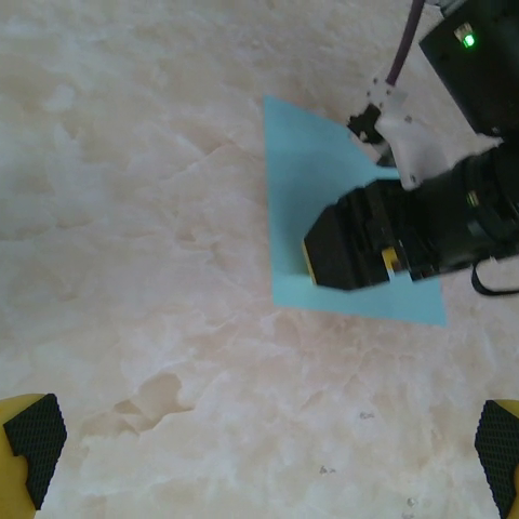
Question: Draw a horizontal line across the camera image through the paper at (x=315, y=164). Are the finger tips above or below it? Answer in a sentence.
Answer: In the camera image, the finger tips are below the paper at (x=315, y=164).

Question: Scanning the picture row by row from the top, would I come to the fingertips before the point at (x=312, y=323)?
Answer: No.

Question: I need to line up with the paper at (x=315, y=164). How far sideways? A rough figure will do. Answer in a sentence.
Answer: Compared with the fingertips, the paper at (x=315, y=164) sits off to the side by 4 centimetres right.

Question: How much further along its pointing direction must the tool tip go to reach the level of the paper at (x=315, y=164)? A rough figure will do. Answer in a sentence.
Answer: Moving straight along its axis, the tool tip reaches the level of the paper at (x=315, y=164) after 32 centimetres.

